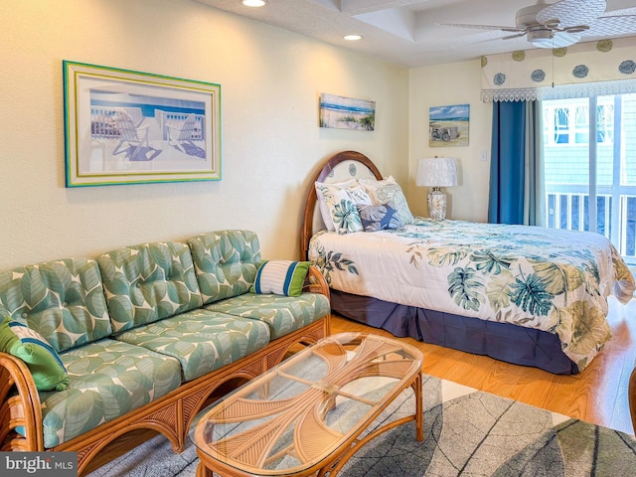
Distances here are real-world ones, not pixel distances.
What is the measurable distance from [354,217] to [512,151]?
1.94 m

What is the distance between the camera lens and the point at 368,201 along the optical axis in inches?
171

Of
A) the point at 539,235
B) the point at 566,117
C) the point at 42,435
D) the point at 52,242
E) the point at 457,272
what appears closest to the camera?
the point at 42,435

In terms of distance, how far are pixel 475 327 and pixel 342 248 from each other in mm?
1154

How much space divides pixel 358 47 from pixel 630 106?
2.60 meters

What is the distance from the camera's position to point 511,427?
2412mm

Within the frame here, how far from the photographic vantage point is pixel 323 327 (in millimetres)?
3197

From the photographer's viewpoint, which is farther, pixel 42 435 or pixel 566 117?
pixel 566 117

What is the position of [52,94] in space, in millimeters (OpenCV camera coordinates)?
(-1332, -719, 2500)

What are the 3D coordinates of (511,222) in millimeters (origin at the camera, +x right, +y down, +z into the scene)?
(1944, -165, 5020)

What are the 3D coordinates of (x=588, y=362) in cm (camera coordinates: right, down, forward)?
(164, 75, 302)

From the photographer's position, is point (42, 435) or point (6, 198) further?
point (6, 198)

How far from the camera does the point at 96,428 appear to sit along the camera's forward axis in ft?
6.15

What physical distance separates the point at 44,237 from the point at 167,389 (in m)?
1.05

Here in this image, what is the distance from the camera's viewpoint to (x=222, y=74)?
3.38 meters

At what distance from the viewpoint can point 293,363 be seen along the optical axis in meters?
2.21

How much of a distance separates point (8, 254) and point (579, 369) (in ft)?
10.4

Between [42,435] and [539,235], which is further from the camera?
[539,235]

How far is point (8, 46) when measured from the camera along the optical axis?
2.32 metres

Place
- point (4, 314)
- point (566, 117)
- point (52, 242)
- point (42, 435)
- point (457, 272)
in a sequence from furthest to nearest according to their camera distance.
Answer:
point (566, 117) > point (457, 272) > point (52, 242) > point (4, 314) > point (42, 435)

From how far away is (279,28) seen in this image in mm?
3811

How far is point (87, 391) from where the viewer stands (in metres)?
1.85

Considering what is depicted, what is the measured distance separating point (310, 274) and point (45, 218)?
5.21 ft
